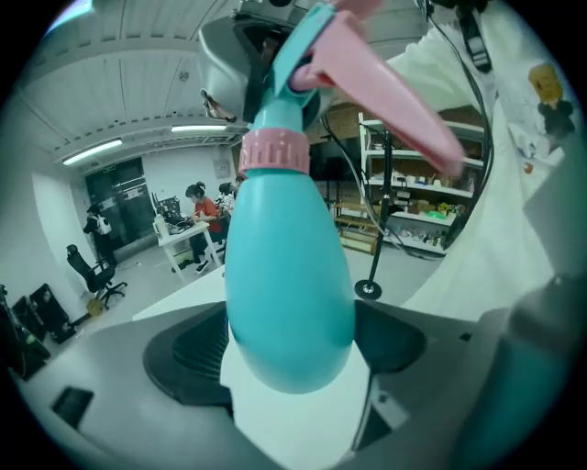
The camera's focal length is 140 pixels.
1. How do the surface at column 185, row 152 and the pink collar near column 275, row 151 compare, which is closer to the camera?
I'd say the pink collar near column 275, row 151.
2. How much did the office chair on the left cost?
Can't tell from the photo.
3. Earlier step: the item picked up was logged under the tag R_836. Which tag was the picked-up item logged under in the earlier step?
It was logged under the tag R_836.
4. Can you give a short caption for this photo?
A wrist-camera view of a teal and pink spray bottle held up close, with people working in the room behind it.
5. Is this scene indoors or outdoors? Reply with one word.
Indoors
